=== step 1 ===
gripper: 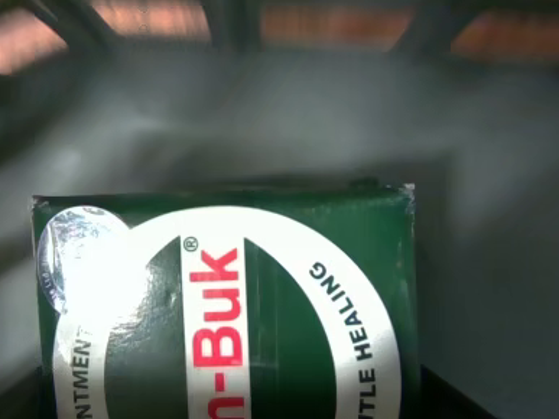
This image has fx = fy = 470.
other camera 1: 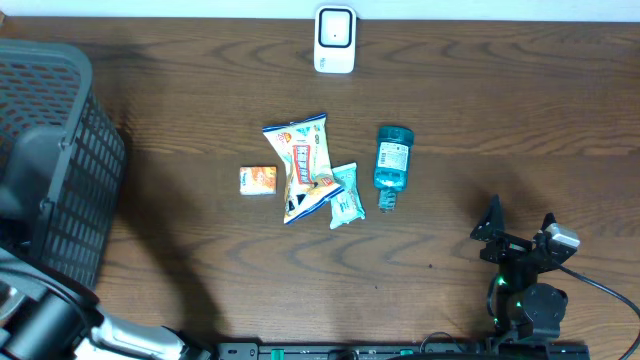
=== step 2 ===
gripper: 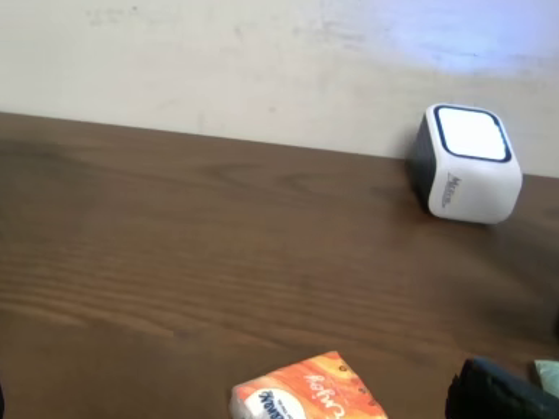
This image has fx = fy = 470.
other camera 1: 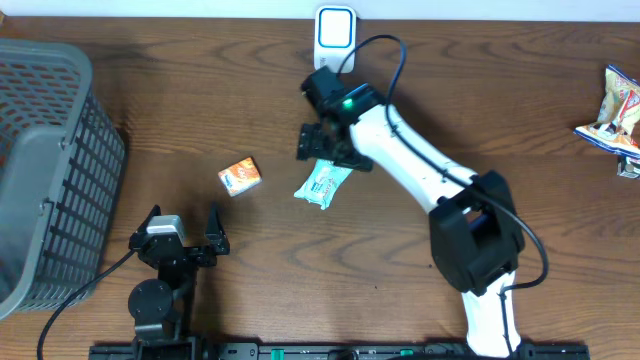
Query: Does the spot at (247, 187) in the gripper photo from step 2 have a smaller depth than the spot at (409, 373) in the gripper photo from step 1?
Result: nope
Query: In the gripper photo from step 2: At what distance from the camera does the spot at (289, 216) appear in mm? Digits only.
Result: 467
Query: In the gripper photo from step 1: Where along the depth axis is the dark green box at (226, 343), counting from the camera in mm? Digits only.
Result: 68
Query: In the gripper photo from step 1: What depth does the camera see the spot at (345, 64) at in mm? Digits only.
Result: 104
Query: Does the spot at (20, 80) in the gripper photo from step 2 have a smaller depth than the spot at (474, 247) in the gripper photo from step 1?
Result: nope
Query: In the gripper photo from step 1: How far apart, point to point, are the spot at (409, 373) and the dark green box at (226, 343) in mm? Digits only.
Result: 28
